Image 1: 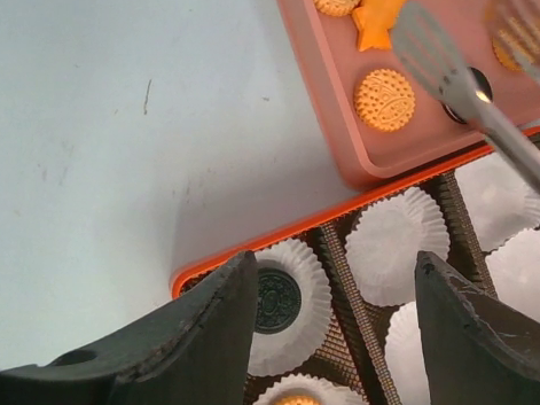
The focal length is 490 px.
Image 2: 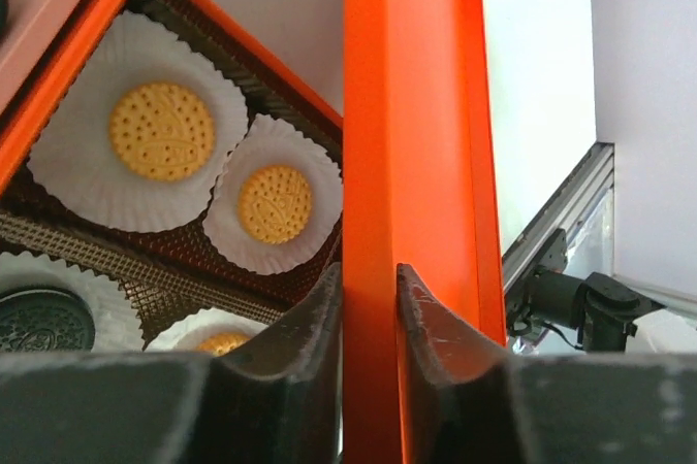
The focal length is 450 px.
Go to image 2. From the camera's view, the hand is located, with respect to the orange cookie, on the right.
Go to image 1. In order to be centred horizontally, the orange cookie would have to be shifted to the left.
